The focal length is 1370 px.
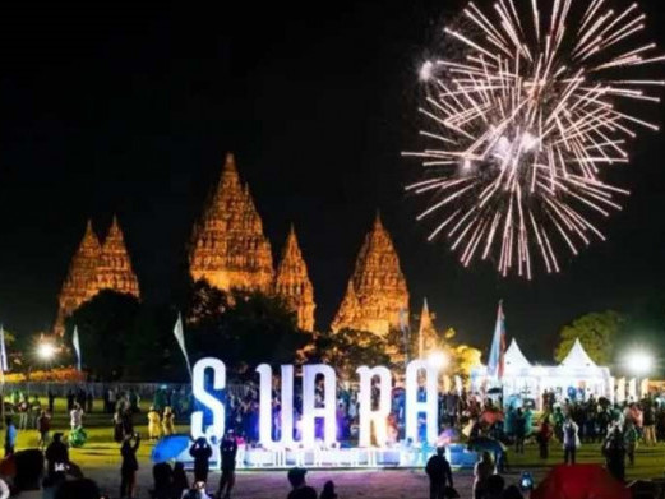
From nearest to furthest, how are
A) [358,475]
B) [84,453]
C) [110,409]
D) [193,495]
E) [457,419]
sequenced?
[193,495], [358,475], [84,453], [457,419], [110,409]

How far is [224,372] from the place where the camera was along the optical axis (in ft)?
96.6

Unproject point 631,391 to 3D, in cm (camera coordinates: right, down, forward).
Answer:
(1213, 576, 5561)

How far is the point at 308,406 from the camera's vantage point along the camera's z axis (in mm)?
29728

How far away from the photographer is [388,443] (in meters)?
32.0

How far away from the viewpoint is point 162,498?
18646 millimetres

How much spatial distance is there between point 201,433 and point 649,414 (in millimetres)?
15953

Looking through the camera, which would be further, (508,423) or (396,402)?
(396,402)

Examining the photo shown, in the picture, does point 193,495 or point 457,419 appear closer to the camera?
point 193,495

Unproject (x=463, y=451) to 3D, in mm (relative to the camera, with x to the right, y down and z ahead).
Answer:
(2965, 4547, 30925)

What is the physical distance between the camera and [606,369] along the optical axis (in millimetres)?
62481

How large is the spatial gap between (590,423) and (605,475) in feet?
106

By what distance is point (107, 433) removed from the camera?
42.8 metres

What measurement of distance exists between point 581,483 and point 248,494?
17.2 m

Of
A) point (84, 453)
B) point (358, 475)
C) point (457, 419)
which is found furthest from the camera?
point (457, 419)

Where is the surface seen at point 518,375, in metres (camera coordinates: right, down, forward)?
(8.21, 5.57, 60.33)

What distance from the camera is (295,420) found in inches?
1477

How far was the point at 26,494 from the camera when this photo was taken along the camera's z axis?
943cm

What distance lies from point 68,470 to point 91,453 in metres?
21.6

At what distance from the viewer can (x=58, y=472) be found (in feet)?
40.3

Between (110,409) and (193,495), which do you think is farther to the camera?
(110,409)

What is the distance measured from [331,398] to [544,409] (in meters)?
22.7

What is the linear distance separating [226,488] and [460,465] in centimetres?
921
